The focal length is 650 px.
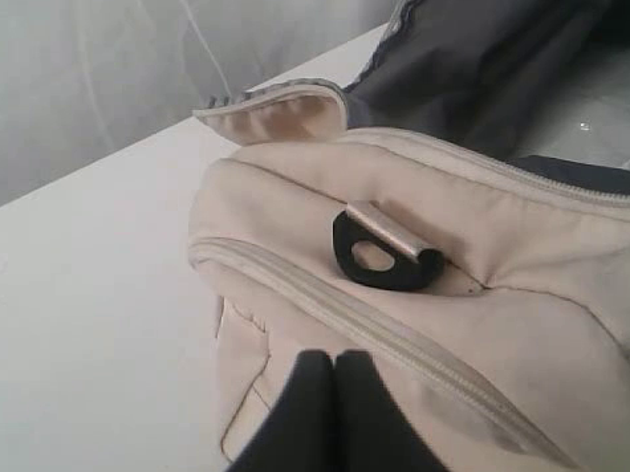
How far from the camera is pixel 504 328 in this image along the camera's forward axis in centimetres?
19.3

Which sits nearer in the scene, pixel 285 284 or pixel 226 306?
pixel 285 284

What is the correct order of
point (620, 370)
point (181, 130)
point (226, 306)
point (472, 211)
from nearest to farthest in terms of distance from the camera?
point (620, 370), point (472, 211), point (226, 306), point (181, 130)

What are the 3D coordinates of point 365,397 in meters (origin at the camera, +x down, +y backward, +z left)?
(0.024, -0.097, -0.007)

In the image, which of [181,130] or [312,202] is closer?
[312,202]

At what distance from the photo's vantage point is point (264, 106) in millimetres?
331

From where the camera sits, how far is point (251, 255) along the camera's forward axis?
255 mm

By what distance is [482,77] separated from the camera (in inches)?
17.35

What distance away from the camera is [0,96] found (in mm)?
716

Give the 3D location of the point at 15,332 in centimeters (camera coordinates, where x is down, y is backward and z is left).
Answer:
(7.8, -54.3, 24.5)

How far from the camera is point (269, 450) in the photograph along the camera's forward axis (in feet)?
0.275

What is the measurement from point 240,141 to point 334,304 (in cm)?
16.5

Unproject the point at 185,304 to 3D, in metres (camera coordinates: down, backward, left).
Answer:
(0.053, -0.509, 0.101)

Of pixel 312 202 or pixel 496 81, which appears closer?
pixel 312 202

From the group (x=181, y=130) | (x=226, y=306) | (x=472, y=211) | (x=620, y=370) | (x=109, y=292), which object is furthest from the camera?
(x=181, y=130)

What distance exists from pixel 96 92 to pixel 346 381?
72.9cm

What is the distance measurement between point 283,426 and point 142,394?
39.6 cm

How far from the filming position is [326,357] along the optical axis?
0.372 feet

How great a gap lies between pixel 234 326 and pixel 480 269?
21.7cm

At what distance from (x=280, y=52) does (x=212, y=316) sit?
0.446 metres

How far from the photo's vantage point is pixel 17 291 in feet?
1.904

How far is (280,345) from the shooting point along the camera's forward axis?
374 millimetres

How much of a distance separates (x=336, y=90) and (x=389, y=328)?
11.9cm
